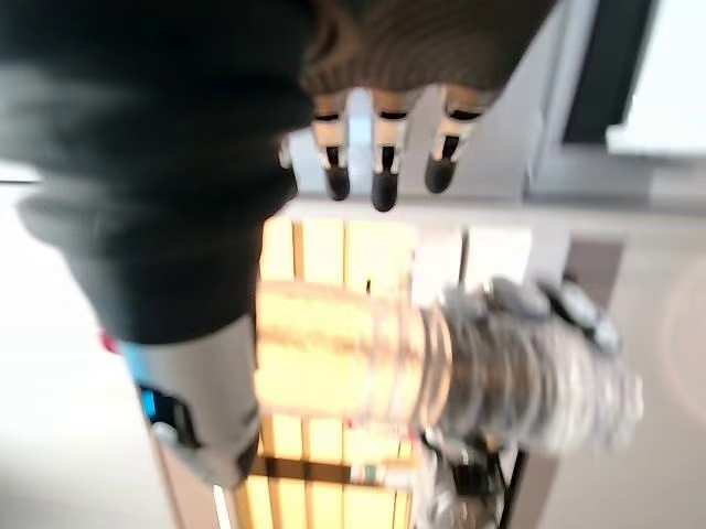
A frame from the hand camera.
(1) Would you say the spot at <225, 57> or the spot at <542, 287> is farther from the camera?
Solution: spot at <542, 287>
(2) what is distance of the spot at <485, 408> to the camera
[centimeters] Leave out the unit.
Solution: 16.9
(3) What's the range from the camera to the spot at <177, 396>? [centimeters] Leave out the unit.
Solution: 7.9
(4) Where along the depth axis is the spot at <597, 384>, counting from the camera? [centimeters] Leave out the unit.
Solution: 16.6
